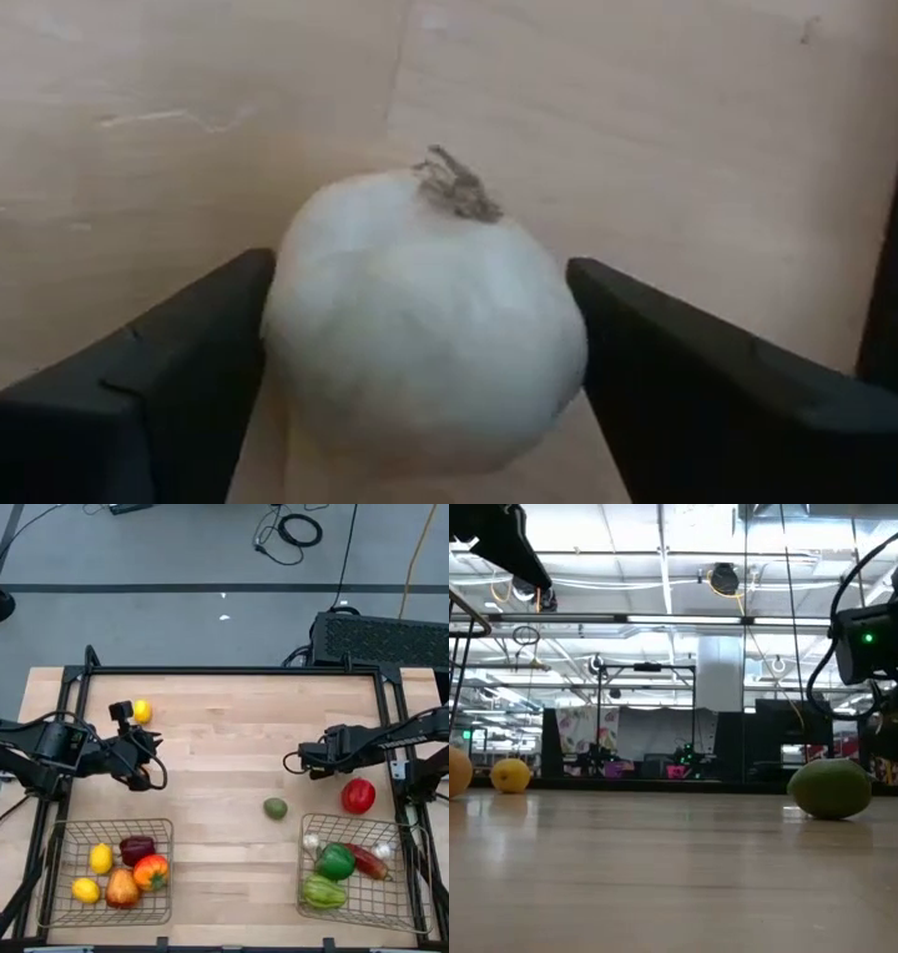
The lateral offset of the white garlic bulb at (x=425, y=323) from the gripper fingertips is 0.3 cm to the left.
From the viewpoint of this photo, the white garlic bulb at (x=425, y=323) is 8.1 cm away.
